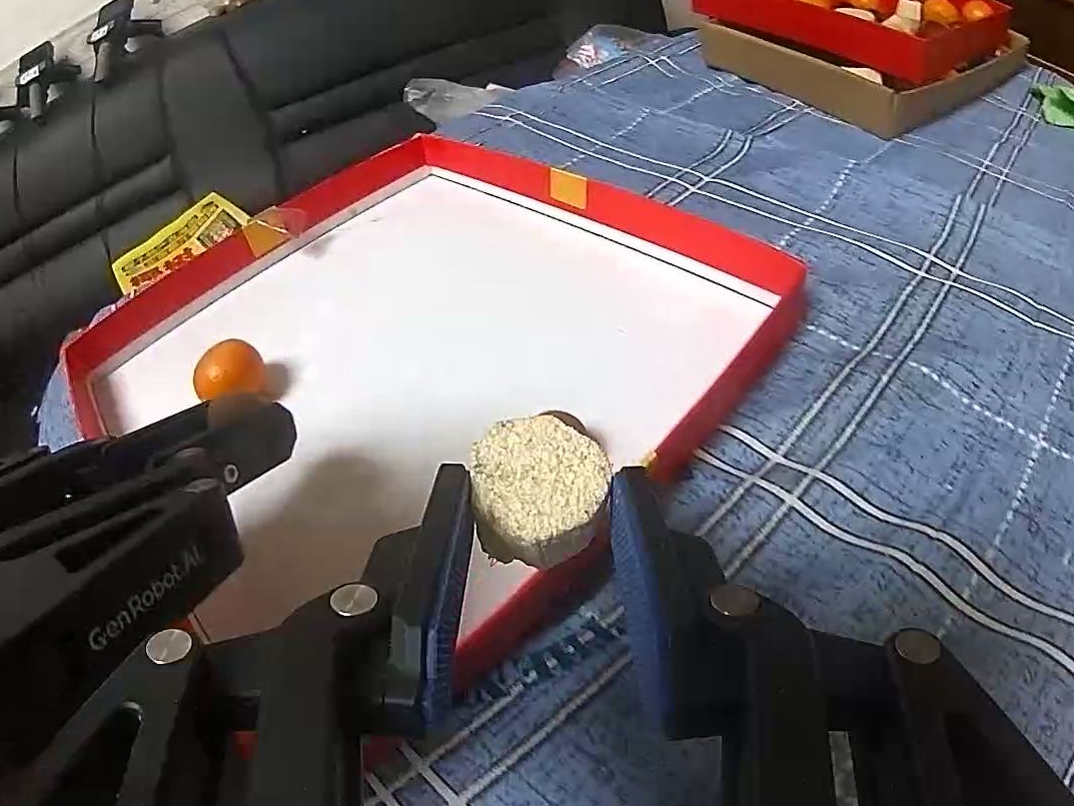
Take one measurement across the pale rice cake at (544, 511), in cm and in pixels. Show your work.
Real size ≈ 3.0 cm
Opposite edges: (529, 416), (554, 566)
Size in the image = √((554 - 529)² + (566 - 416)²) = 152 px
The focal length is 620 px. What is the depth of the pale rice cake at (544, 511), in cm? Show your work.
Depth = focal length · real size / size in the image = 620 · 3.0 / 152 = 12.2 cm
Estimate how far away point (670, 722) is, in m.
0.066
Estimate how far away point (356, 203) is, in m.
0.360
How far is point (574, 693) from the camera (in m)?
0.151
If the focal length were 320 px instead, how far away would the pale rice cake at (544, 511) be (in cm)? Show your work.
Depth = focal length · real size / size in the image = 320 · 3.0 / 152 = 6.3 cm
